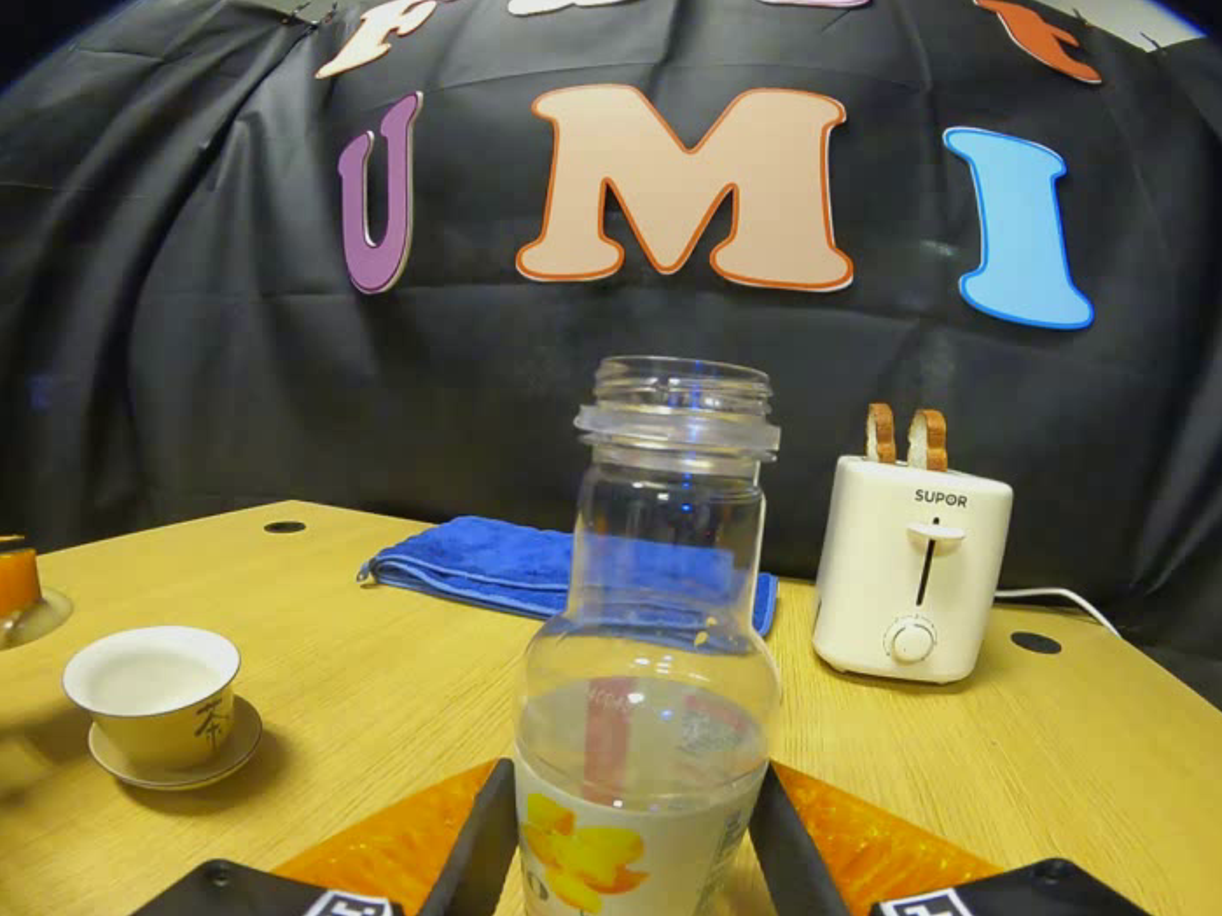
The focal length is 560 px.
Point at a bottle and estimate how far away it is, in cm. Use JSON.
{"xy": [651, 673], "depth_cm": 9.7}
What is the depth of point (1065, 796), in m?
0.190
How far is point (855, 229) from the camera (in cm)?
44.3
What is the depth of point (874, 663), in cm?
33.3
